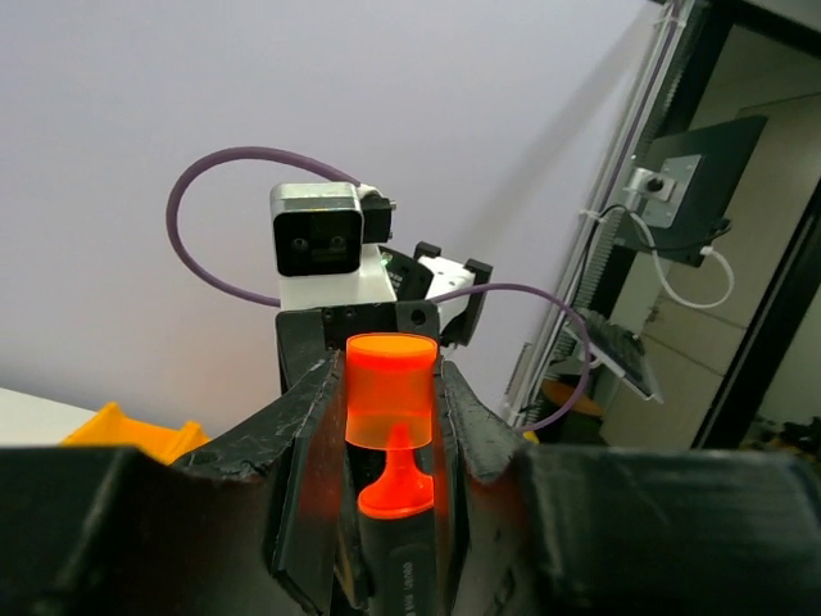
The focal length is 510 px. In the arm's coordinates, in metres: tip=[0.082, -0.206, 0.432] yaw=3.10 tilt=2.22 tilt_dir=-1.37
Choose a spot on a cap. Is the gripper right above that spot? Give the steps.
Cap: pixel (389, 366)
Spot straight below the gripper: (389, 369)
Gap right in the image ~ -0.001 m
Gap up in the image ~ -0.018 m
Image right, in the arm's axes = (cos(yaw), sin(yaw)) = (cos(3.10), sin(3.10)) = (-0.999, 0.042)
Image up, in the arm's axes = (-sin(yaw), cos(yaw)) = (-0.042, -0.999)
Move = gap right * image right + gap up * image up = -0.001 * (-0.999, 0.042) + (-0.018) * (-0.042, -0.999) = (0.002, 0.018) m
Goal = tip + move = (0.082, -0.206) + (0.002, 0.018) = (0.084, -0.188) m
Length of the move = sqrt(0.002**2 + 0.018**2) = 0.018 m
Lined up (within 0.02 m)? 0.018 < 0.02, so yes
